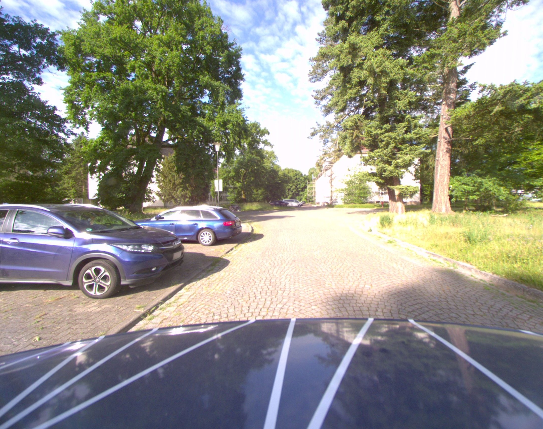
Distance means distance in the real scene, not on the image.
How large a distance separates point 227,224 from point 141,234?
3.45m

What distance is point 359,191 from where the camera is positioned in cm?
4113

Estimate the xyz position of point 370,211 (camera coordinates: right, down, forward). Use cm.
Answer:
(1384, -44, 3050)

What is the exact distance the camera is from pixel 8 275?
4230mm

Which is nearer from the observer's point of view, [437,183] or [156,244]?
[156,244]

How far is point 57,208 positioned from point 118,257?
27953 mm

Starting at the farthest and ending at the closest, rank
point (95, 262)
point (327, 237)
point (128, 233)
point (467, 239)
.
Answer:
point (327, 237), point (467, 239), point (128, 233), point (95, 262)

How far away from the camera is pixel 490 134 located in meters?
10.6

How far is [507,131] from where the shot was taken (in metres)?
10.8

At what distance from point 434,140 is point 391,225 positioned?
11.2 meters

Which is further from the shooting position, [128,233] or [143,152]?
[143,152]

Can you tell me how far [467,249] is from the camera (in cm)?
600

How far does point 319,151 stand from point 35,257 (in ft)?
60.0

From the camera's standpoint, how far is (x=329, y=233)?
38.3 ft

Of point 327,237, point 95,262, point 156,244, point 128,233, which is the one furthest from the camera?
point 327,237

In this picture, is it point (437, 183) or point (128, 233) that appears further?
point (437, 183)

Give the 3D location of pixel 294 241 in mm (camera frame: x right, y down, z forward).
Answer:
(1054, 1148, 9680)

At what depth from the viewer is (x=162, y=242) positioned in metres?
5.04

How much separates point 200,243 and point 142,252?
4.38 metres

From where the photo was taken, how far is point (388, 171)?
14510mm

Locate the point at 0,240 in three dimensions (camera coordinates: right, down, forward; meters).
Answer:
(-4.92, 0.45, 4.79)

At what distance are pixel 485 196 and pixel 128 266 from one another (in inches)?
736

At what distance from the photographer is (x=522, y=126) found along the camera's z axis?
10.1m
